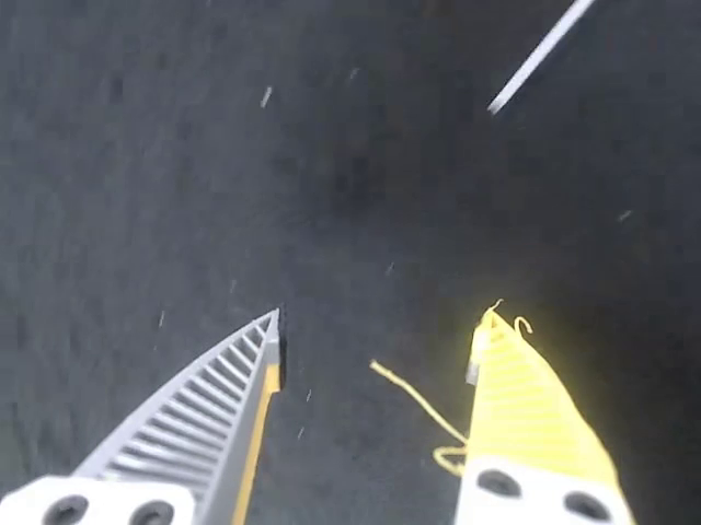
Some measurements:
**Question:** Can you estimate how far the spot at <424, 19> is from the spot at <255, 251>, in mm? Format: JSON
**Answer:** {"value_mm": 93}

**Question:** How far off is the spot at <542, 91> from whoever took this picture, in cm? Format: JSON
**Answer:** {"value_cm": 15.4}

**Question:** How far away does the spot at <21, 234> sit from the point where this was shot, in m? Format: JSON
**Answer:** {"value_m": 0.186}

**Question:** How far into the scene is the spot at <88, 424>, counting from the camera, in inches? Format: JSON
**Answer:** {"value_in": 7.4}

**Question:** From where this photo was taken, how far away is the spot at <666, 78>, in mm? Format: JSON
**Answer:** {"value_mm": 149}

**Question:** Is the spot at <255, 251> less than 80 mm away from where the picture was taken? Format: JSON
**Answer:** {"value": false}

